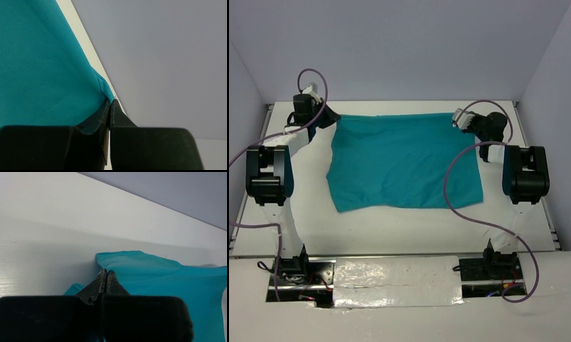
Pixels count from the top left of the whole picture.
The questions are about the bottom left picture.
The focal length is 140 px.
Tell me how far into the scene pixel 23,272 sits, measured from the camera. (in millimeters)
I'd estimate 195 mm.
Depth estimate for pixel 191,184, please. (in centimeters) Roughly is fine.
About 30 cm.
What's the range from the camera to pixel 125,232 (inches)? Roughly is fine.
Looks like 12 in.
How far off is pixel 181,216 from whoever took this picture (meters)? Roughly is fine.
Approximately 0.44 m.
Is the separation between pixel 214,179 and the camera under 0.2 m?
no
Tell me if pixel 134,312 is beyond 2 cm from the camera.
yes
